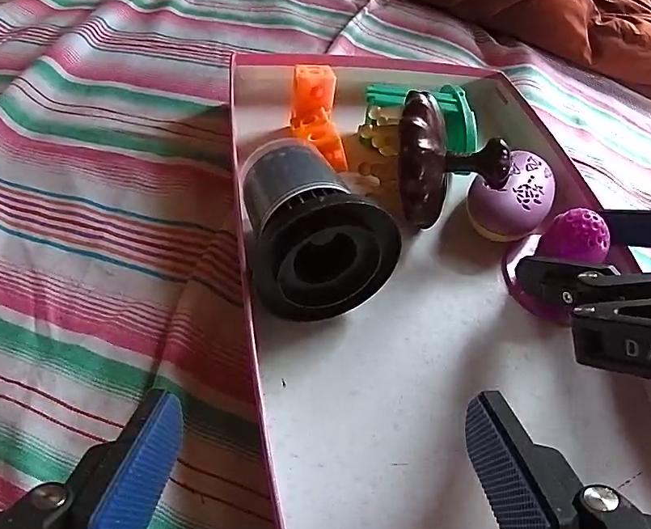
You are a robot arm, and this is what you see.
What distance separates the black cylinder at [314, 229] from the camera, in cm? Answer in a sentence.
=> From where the picture was taken, the black cylinder at [314, 229] is about 17.4 cm away.
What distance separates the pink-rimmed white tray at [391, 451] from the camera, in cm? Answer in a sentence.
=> From where the picture was taken, the pink-rimmed white tray at [391, 451] is about 17.3 cm away.
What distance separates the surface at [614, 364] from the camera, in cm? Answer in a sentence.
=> From where the picture was taken, the surface at [614, 364] is about 13.7 cm away.
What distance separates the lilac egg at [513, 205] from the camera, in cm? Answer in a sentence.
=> From where the picture was taken, the lilac egg at [513, 205] is about 22.8 cm away.
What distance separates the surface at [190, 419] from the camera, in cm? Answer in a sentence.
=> From where the picture was taken, the surface at [190, 419] is about 16.8 cm away.
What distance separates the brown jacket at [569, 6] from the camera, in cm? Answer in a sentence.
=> From where the picture was taken, the brown jacket at [569, 6] is about 39.5 cm away.
